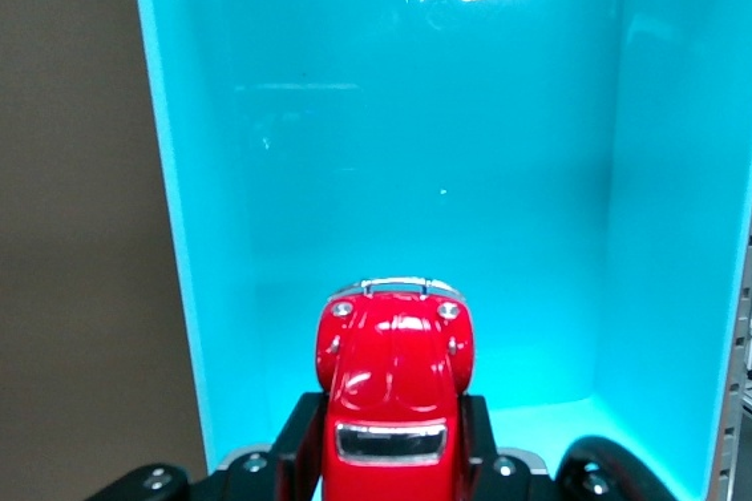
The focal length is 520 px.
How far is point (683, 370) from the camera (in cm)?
27.3
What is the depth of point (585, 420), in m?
0.342
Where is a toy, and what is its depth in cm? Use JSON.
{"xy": [395, 379], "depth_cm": 13.0}
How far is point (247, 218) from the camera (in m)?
0.275
